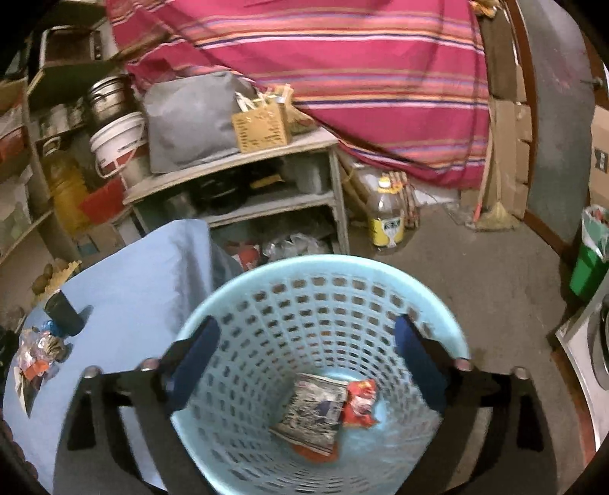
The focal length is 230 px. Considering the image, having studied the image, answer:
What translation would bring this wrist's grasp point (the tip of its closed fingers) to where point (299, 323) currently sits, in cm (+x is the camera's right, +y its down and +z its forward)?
(-0.9, 6.1, 17.0)

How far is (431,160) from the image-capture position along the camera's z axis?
3.260 feet

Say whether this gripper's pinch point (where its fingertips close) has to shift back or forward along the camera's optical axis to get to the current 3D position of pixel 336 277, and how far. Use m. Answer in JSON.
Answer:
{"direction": "forward", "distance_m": 0.130}

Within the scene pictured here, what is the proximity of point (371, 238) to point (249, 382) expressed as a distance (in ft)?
2.851

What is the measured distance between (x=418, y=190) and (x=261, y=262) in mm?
944

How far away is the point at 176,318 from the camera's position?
24.4 centimetres

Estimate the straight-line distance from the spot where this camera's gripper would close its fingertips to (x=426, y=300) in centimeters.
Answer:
12.2

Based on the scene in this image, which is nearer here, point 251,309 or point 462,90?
point 251,309

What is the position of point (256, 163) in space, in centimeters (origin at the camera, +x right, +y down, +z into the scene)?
(-18.5, -32.7, 83.1)

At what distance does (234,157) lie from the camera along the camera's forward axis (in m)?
0.660

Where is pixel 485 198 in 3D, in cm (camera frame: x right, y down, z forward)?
(103.3, -29.8, 103.0)

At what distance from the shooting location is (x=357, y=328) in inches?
11.42

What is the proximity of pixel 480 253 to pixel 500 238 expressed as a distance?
0.706 ft

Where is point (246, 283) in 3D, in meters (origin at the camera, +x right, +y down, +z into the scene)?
(-0.064, 0.037, 0.248)

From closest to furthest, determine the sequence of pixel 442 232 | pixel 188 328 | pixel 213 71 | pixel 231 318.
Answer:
1. pixel 188 328
2. pixel 231 318
3. pixel 213 71
4. pixel 442 232

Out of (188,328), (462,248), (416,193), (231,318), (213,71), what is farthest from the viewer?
(416,193)

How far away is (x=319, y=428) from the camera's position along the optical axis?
25.5 centimetres

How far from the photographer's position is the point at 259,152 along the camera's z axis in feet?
2.046

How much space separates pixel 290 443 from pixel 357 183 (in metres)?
0.993

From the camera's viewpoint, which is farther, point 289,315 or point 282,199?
point 282,199

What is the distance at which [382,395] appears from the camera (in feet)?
0.958

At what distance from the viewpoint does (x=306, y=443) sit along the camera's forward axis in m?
0.243

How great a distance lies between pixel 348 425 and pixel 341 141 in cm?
102.9

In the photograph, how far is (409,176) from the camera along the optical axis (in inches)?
43.07

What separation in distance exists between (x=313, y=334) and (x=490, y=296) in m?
0.806

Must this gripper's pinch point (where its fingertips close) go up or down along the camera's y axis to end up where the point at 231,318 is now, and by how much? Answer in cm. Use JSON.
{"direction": "down", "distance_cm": 4.0}

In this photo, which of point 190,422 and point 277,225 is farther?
point 277,225
